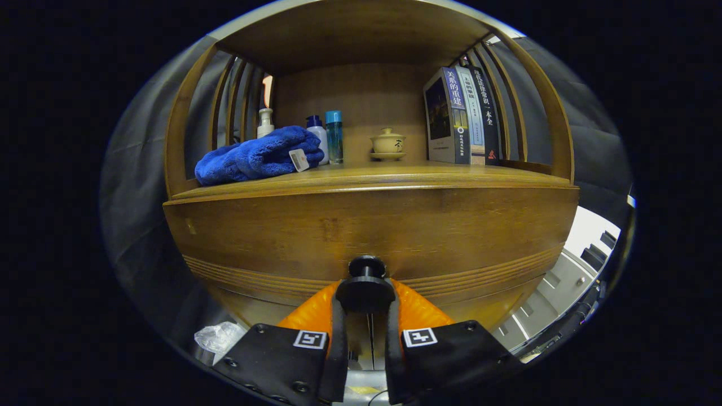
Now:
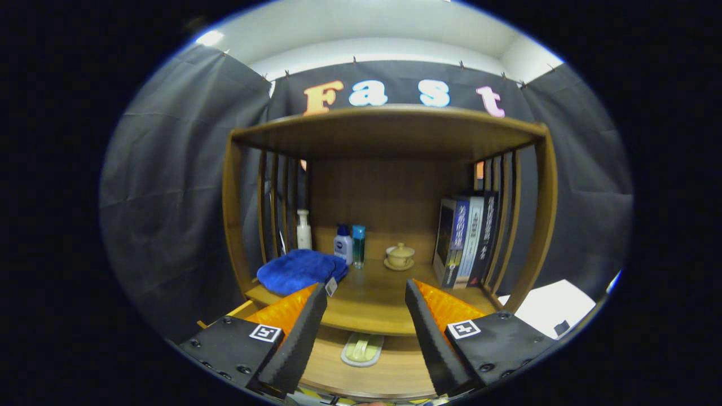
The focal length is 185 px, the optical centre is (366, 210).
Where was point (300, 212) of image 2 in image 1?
[262, 110]
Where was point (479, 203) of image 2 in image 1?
[466, 71]
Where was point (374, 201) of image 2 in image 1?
[347, 98]
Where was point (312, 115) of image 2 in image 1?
out of view
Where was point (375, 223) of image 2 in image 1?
[352, 120]
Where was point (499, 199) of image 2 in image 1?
[484, 73]
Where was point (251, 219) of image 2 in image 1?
hidden
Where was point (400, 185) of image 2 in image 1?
[375, 81]
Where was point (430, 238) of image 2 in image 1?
[419, 129]
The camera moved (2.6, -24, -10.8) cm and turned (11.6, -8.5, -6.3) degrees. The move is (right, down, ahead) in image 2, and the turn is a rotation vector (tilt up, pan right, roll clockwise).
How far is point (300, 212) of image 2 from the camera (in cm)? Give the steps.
Match in image 1: (262, 110)
Lens distortion: too large to triangulate
Depth ≈ 53.9 cm
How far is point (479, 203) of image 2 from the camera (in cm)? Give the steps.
Match in image 1: (466, 71)
Lens distortion: too large to triangulate
Depth ≈ 35.7 cm
